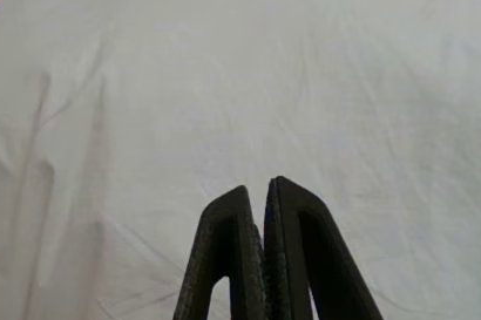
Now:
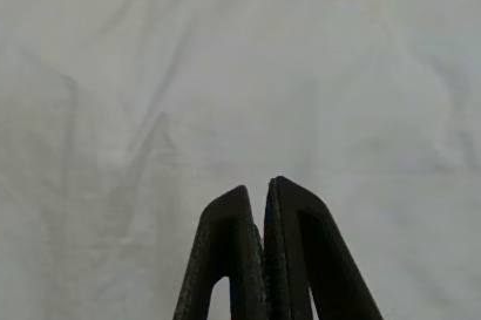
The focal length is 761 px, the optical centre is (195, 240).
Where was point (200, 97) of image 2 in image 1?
out of view
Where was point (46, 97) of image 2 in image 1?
out of view
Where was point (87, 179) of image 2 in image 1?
out of view
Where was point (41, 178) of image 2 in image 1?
out of view
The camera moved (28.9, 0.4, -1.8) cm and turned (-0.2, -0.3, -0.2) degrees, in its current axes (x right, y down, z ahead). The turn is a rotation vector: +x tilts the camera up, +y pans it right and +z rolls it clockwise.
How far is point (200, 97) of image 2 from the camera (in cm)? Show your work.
Same point in image 1: out of view, so can't triangulate
Depth by eye ≈ 47.6 cm
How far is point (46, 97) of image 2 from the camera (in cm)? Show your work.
Same point in image 1: out of view, so can't triangulate
Depth by eye ≈ 48.4 cm
